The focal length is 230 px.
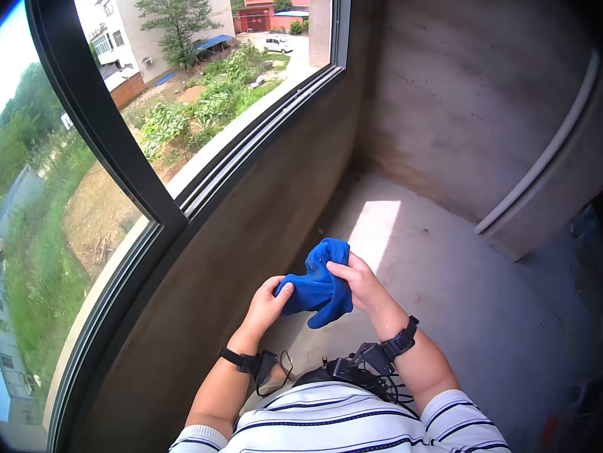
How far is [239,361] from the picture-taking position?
358 millimetres

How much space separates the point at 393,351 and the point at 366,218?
4.731 feet

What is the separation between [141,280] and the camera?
0.382 m

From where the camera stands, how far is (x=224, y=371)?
33.6cm

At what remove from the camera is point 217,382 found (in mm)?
321

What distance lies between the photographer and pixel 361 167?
190.8 cm

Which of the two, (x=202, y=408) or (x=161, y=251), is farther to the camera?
(x=161, y=251)

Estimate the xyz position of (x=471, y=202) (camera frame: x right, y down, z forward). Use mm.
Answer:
(1408, -201, 1539)

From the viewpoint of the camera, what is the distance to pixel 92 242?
6.828 meters

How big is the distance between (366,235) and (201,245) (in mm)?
1299

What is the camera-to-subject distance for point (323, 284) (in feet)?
1.303

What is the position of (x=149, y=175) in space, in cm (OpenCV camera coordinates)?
(-25.8, -8.8, 32.8)

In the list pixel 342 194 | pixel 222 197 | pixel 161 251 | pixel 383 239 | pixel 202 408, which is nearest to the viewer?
pixel 202 408

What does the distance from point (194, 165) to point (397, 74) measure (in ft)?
4.327

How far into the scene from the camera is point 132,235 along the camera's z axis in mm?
496

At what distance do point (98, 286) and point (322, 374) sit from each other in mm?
599

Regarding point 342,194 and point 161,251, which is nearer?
point 161,251

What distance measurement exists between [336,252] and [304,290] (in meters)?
0.098

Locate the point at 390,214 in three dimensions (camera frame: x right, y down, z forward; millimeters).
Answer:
(707, -96, 1755)

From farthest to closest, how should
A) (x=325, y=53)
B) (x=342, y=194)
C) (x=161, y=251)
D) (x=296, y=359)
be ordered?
(x=342, y=194), (x=296, y=359), (x=325, y=53), (x=161, y=251)

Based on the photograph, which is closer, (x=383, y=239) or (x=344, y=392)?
(x=344, y=392)

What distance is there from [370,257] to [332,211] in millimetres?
450

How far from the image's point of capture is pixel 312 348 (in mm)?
1299
